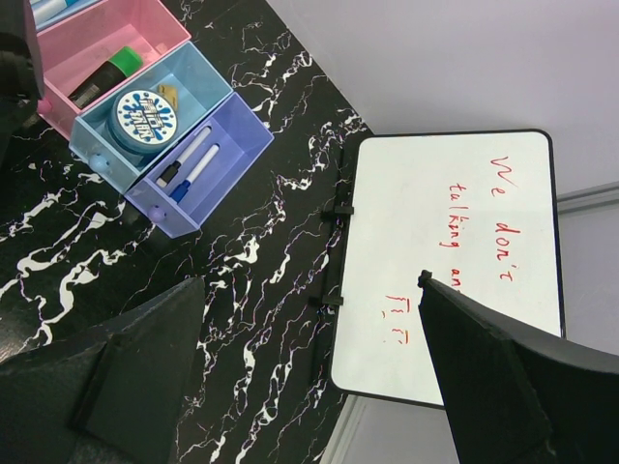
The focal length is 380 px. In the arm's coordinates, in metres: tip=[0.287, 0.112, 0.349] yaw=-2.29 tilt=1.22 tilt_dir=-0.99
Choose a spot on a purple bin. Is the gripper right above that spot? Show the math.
Purple bin: at (237, 145)
Spot straight below the gripper: (127, 318)
Gap right in the picture ≈ 0.112 m
Gap up in the picture ≈ 0.239 m
Picture right, in the arm's axes = (cos(yaw), sin(yaw)) = (cos(-2.29), sin(-2.29)) = (-0.659, -0.752)
Picture up, in the arm's axes = (-sin(yaw), cos(yaw)) = (0.752, -0.659)
Move = gap right × picture right + gap up × picture up = 0.112 × (-0.659, -0.752) + 0.239 × (0.752, -0.659) = (0.106, -0.242) m
Target = tip + move = (0.287, 0.112) + (0.106, -0.242) = (0.393, -0.130) m
Length of the move = √(0.106² + (-0.242)²) = 0.264 m
Lined up (within 0.02 m)? 0.264 ≥ 0.02, so no
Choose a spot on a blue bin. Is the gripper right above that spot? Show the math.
Blue bin: at (198, 82)
Spot straight below the gripper: (127, 318)
Gap right in the picture ≈ 0.041 m
Gap up in the picture ≈ 0.291 m
Picture right, in the arm's axes = (cos(yaw), sin(yaw)) = (cos(-2.29), sin(-2.29)) = (-0.659, -0.752)
Picture up, in the arm's axes = (-sin(yaw), cos(yaw)) = (0.752, -0.659)
Move = gap right × picture right + gap up × picture up = 0.041 × (-0.659, -0.752) + 0.291 × (0.752, -0.659) = (0.192, -0.223) m
Target = tip + move = (0.287, 0.112) + (0.192, -0.223) = (0.479, -0.111) m
Length of the move = √(0.192² + (-0.223)²) = 0.294 m
Lined up (within 0.02 m)? 0.294 ≥ 0.02, so no
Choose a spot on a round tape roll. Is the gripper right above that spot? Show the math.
Round tape roll: at (143, 114)
Spot straight below the gripper: (127, 318)
Gap right in the picture ≈ -0.024 m (measured in the arm's xy plane; from this camera angle, the point appears right of the landing spot)
Gap up in the picture ≈ 0.202 m
Picture right, in the arm's axes = (cos(yaw), sin(yaw)) = (cos(-2.29), sin(-2.29)) = (-0.659, -0.752)
Picture up, in the arm's axes = (-sin(yaw), cos(yaw)) = (0.752, -0.659)
Move = gap right × picture right + gap up × picture up = -0.024 × (-0.659, -0.752) + 0.202 × (0.752, -0.659) = (0.168, -0.115) m
Target = tip + move = (0.287, 0.112) + (0.168, -0.115) = (0.455, -0.003) m
Length of the move = √(0.168² + (-0.115)²) = 0.204 m
Lined up (within 0.02 m)? 0.204 ≥ 0.02, so no
